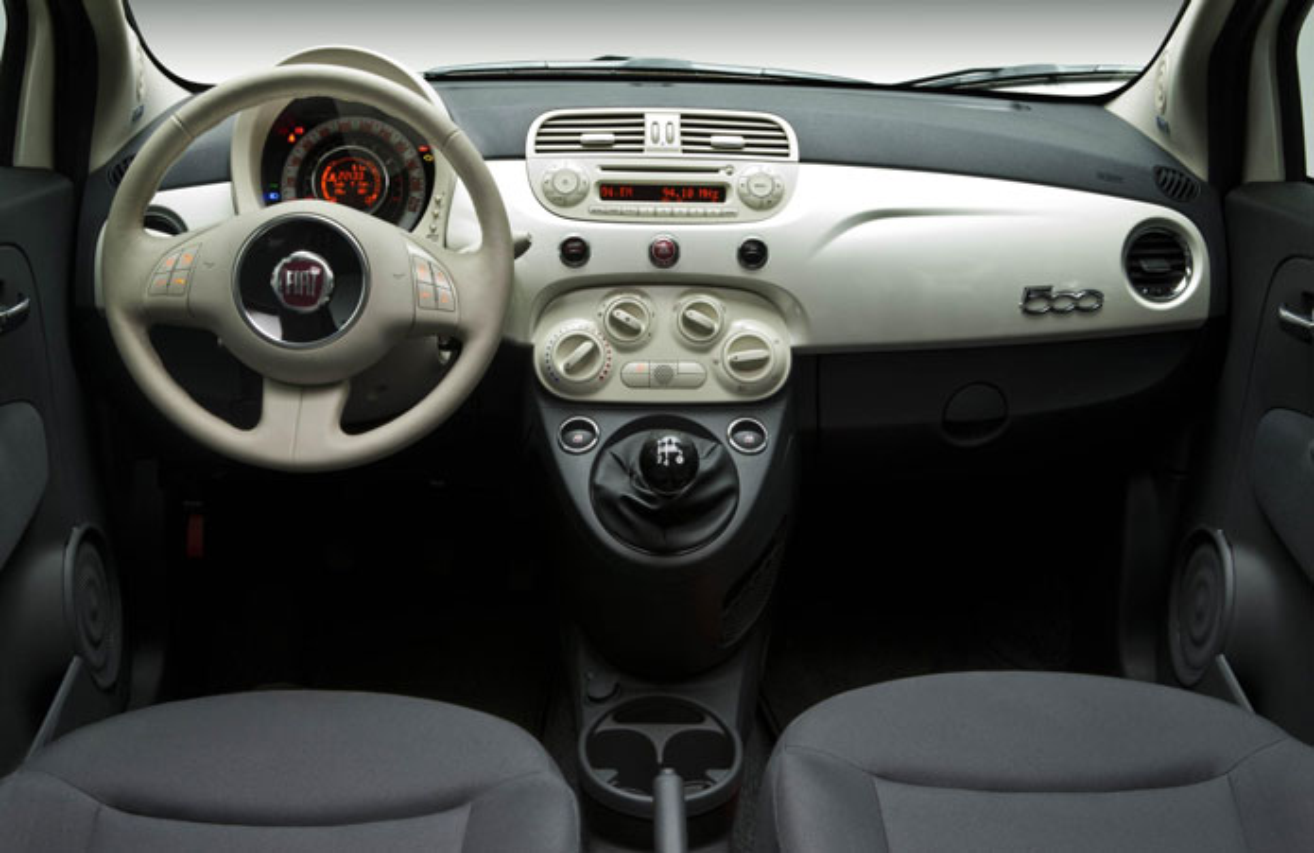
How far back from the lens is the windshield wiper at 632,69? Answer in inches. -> 77.1 inches.
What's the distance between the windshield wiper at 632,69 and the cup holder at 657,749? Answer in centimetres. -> 79.8 centimetres.
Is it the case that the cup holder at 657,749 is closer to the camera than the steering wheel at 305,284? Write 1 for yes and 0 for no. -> 0
